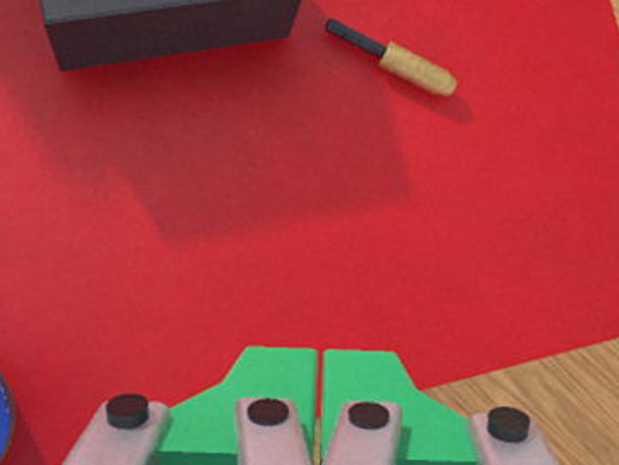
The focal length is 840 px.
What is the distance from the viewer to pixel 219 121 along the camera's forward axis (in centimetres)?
37.8

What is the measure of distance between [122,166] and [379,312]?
5.11 inches

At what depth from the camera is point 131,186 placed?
36.6 centimetres

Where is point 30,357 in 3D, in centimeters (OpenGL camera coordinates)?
(-11.5, -5.1, -34.8)

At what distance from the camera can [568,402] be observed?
1340mm

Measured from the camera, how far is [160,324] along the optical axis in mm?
359

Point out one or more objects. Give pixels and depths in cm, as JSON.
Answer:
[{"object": "plug", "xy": [398, 61], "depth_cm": 38.4}]

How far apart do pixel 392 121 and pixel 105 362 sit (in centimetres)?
16.7

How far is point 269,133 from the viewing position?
0.381 metres

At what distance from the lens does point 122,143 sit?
1.210 feet

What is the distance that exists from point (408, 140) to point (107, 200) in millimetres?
139

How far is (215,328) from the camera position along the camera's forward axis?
0.363m

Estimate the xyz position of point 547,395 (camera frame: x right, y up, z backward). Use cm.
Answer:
(38.1, -26.0, -133.6)

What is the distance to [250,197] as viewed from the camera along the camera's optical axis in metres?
0.374
